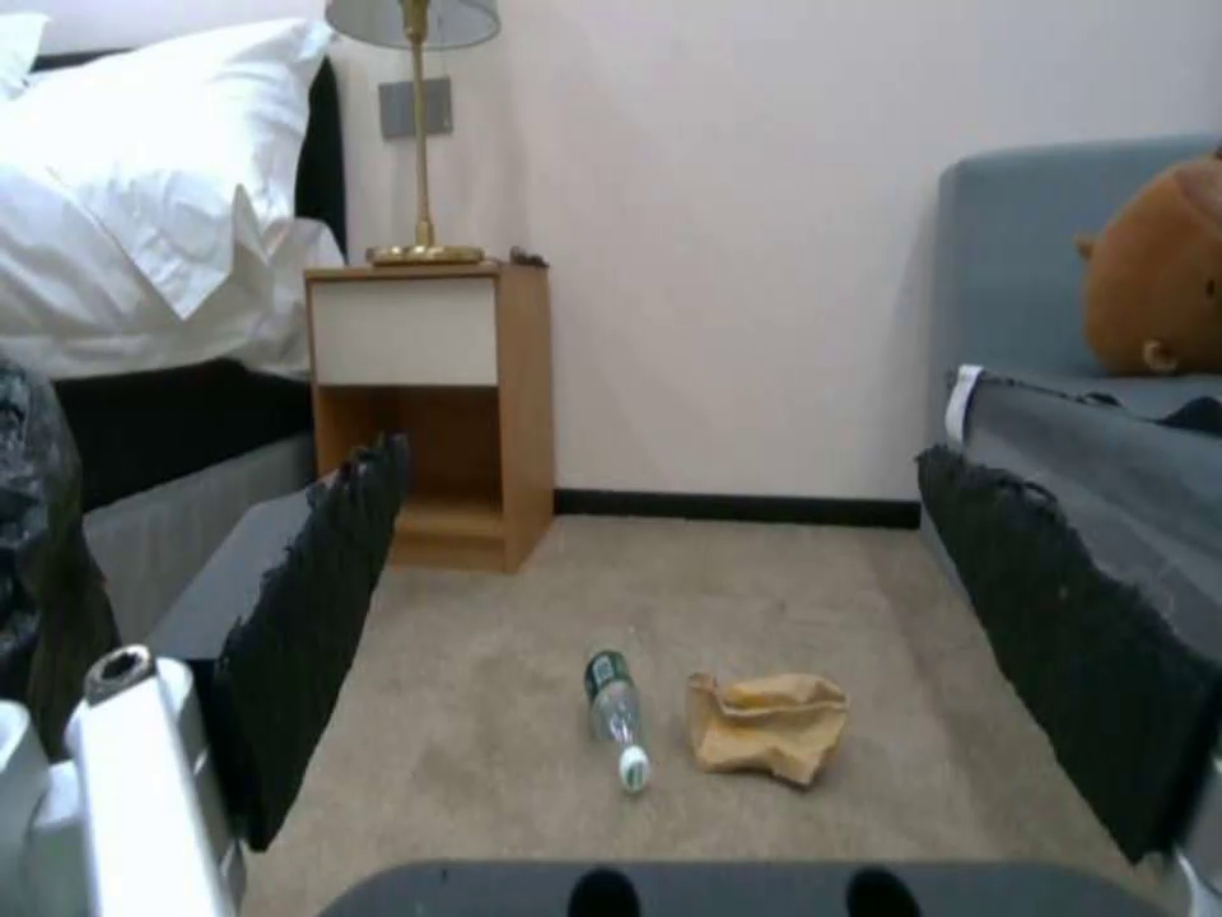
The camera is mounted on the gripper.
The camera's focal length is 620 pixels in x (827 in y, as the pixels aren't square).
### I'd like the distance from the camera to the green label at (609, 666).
0.776 m

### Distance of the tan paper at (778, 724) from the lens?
0.716 m

